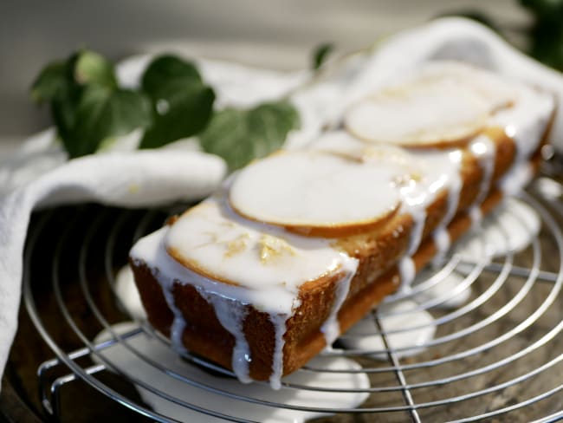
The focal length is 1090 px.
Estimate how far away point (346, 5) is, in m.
0.722
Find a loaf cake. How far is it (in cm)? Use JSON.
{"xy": [338, 218], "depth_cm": 45.9}
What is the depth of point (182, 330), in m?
0.467
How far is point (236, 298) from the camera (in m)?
0.432
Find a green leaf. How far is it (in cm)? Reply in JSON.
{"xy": [249, 132], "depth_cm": 57.3}
